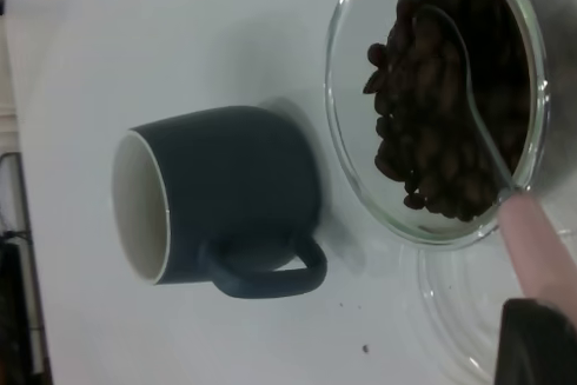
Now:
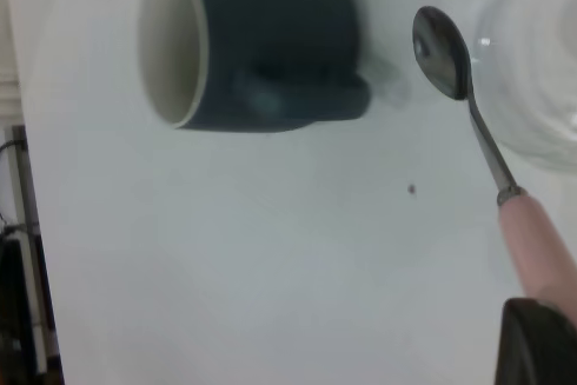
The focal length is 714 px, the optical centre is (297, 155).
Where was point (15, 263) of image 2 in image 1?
[15, 267]
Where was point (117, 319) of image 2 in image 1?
[103, 368]
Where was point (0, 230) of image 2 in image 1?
[0, 232]
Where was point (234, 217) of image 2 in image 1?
[209, 314]
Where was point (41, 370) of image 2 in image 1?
[38, 370]
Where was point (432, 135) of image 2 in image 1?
[382, 307]
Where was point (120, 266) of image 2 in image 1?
[107, 321]
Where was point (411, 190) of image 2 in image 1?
[366, 348]
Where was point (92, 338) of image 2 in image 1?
[81, 376]
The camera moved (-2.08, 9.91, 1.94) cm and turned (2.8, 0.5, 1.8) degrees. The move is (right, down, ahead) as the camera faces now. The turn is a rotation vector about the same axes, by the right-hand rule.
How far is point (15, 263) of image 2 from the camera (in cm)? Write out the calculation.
In image 1: (15, 267)
Lens distortion: small
Without the rotation = (15, 267) rotated by (-2.8, -0.5, -1.8) degrees = (9, 313)
Parallax in y = 313 - 263 = 50 px
Pixels from centre = 313 - 155 = 158 px
Depth = (focal length × move down - pixels from centre × move ahead) / parallax = (714 × 9.91 - 158 × 1.94) / 50 = (7075.74 - 306.52) / 50 = 6769.22 / 50 = 135.4 cm
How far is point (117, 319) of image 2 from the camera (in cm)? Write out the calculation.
In image 1: (103, 368)
Lens distortion: small
Without the rotation = (103, 368) rotated by (-2.8, -0.5, -1.8) degrees = (101, 413)
Parallax in y = 413 - 319 = 94 px
Pixels from centre = 413 - 155 = 258 px
Depth = (focal length × move down - pixels from centre × move ahead) / parallax = (714 × 9.91 - 258 × 1.94) / 94 = (7075.74 - 500.52) / 94 = 6575.22 / 94 = 69.9 cm
